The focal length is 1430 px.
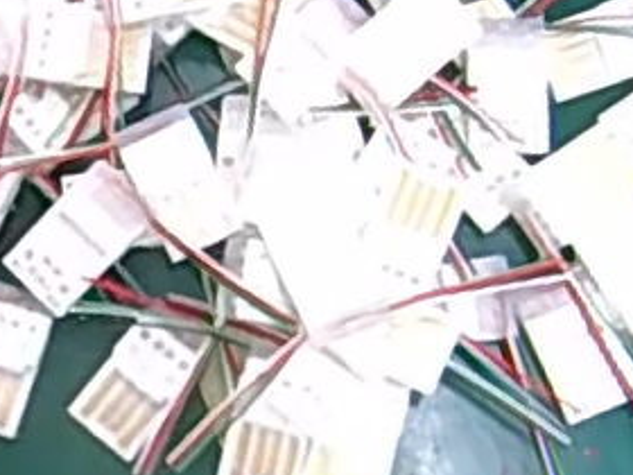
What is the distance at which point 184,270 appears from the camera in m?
0.200

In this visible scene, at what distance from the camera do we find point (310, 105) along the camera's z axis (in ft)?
0.656

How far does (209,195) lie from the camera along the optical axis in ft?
0.657

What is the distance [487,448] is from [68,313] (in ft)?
0.197

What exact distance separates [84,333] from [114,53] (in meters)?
0.040

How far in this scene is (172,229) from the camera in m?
0.199

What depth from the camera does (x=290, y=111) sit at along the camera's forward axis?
0.656 ft

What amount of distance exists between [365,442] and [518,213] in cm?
3.8

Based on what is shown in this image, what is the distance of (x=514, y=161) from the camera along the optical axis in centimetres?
20.3

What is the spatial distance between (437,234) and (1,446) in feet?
0.219

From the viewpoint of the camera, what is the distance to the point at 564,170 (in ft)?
0.662

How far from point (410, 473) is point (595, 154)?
0.051 metres

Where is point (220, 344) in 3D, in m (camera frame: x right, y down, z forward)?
(-0.013, 0.015, 0.196)

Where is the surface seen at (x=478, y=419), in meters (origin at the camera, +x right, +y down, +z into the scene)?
(0.022, 0.025, 0.198)

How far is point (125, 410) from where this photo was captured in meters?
0.197

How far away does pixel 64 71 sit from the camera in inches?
7.88

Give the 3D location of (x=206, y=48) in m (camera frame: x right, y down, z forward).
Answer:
(-0.016, -0.028, 0.212)
